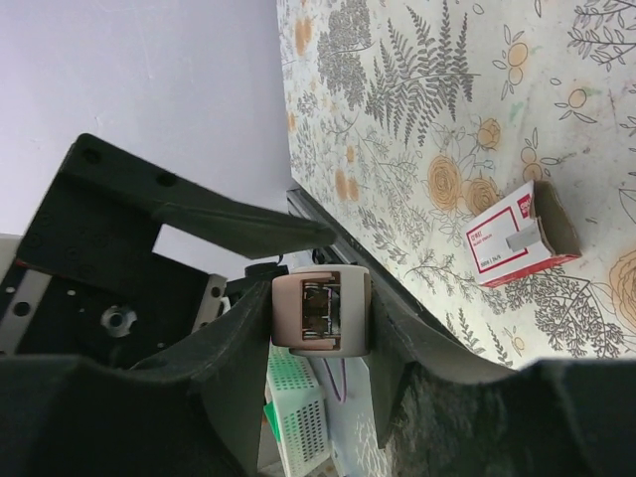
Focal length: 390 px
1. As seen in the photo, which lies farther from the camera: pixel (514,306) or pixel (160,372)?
Pixel (514,306)
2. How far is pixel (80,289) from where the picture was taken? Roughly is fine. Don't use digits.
Eighteen centimetres
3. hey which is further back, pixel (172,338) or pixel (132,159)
Pixel (172,338)
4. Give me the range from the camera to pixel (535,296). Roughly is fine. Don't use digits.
Twenty-one centimetres
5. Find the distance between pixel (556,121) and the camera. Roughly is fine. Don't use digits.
Eighteen centimetres
